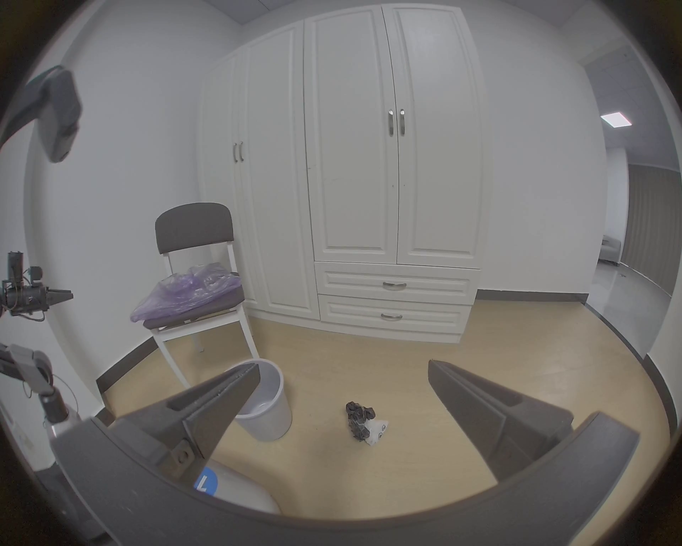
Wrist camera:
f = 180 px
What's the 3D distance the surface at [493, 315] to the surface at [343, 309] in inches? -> roughly 43.0 inches
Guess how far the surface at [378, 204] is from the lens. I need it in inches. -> roughly 29.1 inches
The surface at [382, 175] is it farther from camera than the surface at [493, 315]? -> nope
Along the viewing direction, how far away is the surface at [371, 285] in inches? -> roughly 34.7 inches
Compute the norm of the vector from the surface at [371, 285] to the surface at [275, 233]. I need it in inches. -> roughly 22.2 inches
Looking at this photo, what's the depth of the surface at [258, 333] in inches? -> roughly 42.2 inches
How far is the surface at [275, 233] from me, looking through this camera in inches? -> roughly 36.2 inches
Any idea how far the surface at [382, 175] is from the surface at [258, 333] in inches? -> roughly 43.6 inches
